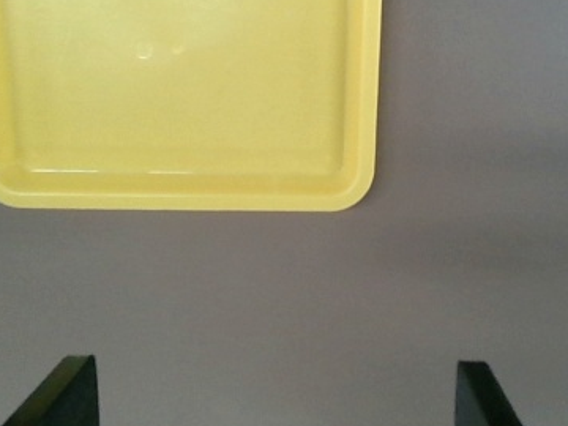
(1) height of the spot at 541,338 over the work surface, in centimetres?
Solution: It's 0.0 cm up.
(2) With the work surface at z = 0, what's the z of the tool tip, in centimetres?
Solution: The drop is 37.9 cm.
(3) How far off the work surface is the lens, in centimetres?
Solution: It's 52.6 cm up.
